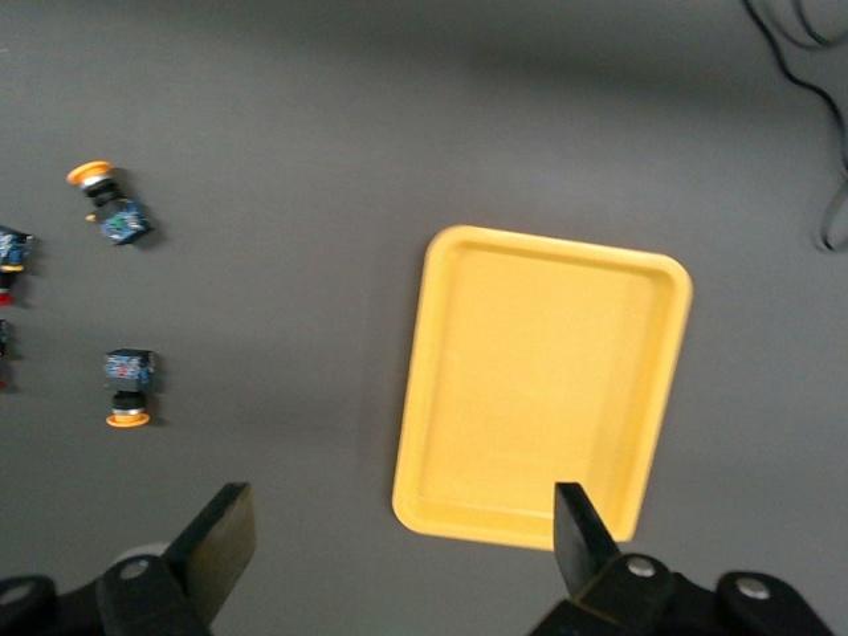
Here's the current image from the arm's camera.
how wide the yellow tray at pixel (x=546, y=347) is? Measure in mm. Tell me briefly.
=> About 264 millimeters across.
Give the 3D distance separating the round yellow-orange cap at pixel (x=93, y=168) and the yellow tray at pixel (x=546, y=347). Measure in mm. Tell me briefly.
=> I get 486 millimeters.
